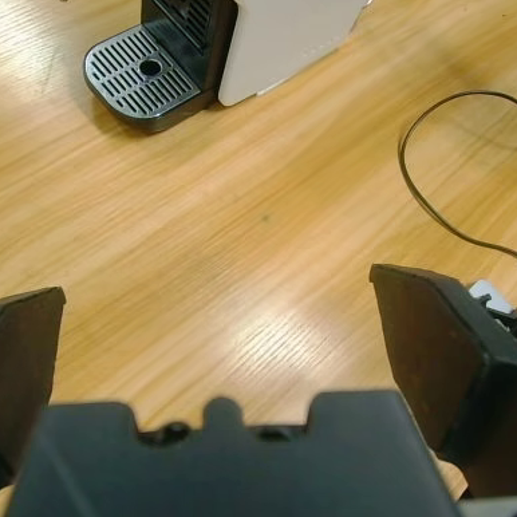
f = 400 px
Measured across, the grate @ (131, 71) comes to 0.081 m.
